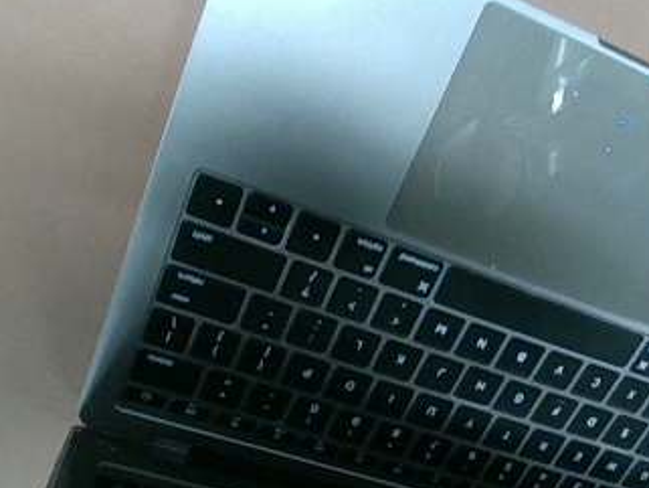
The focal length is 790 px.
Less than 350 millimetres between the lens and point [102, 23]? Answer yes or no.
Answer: yes
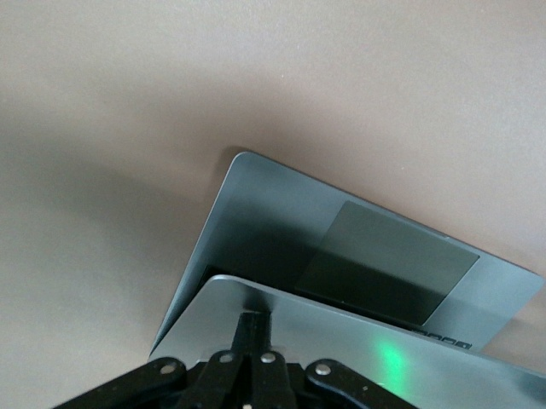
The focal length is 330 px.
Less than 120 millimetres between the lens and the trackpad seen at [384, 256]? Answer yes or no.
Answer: no
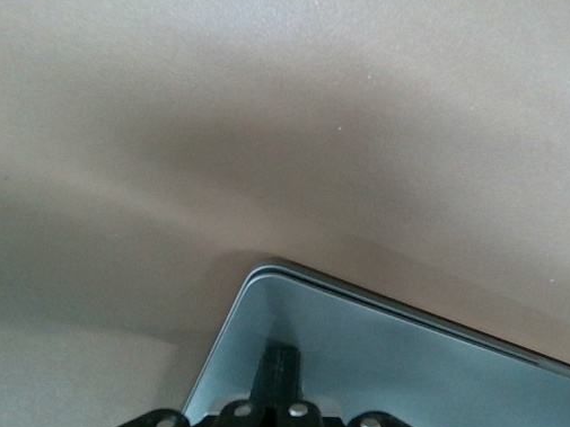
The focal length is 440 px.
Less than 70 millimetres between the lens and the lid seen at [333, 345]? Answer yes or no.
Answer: no
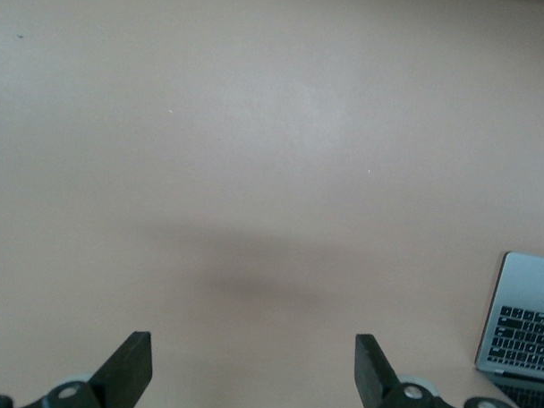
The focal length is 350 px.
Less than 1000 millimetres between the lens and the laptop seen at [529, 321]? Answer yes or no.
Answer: yes
